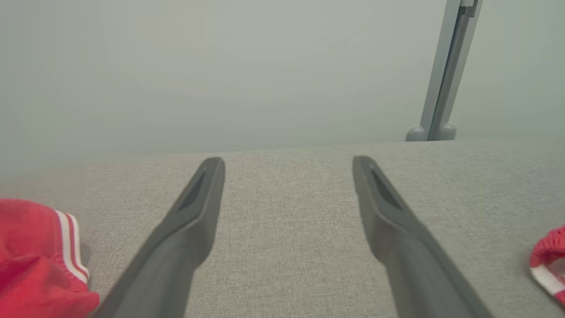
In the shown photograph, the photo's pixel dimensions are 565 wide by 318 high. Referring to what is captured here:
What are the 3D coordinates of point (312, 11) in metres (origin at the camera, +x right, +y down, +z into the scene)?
(0.051, -0.261, 0.557)

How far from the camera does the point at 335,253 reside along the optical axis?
24.2 centimetres

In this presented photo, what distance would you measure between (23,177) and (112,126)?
0.853 ft

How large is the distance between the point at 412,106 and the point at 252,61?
349mm

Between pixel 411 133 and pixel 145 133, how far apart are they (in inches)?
22.12

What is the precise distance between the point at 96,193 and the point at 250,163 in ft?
0.515

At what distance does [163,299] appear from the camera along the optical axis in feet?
0.215

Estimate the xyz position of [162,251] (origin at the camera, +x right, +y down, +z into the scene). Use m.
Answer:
(-0.027, 0.020, 0.073)

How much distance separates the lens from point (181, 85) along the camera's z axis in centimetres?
60.6

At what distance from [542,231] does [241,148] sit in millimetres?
533

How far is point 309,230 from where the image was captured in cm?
26.5

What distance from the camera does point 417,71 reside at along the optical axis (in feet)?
2.085

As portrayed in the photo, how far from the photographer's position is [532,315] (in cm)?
19.4

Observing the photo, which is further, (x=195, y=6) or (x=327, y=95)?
(x=327, y=95)

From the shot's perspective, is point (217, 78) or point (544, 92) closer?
point (217, 78)

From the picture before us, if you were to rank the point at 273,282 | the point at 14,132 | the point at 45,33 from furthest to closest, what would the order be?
1. the point at 14,132
2. the point at 45,33
3. the point at 273,282

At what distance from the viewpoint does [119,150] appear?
2.168ft

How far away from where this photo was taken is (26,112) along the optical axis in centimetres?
60.3

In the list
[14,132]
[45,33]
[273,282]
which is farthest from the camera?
[14,132]

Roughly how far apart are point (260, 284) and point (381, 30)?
524 mm

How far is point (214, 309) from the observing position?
209 mm

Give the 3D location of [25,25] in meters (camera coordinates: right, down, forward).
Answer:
(-0.427, -0.222, 0.524)
